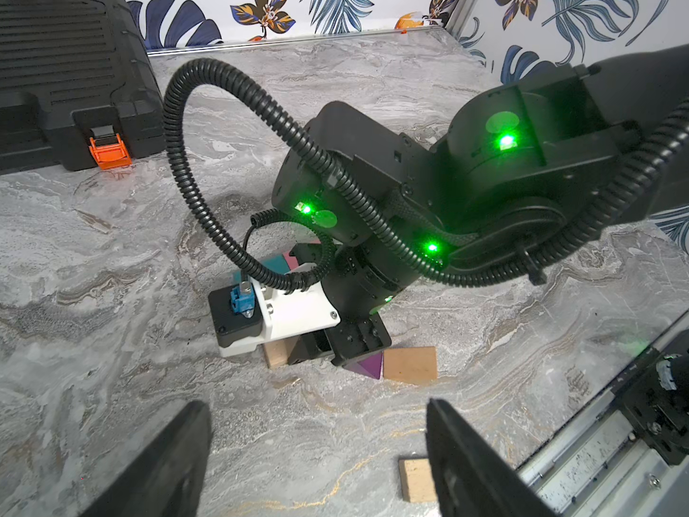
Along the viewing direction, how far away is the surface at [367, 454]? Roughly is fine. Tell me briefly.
Somewhere near 31cm.
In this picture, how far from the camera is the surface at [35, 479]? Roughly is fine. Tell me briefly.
About 24cm from the camera.
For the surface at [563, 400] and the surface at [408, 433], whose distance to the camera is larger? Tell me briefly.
The more distant is the surface at [563, 400].
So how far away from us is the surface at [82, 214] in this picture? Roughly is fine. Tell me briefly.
Somewhere near 35cm.
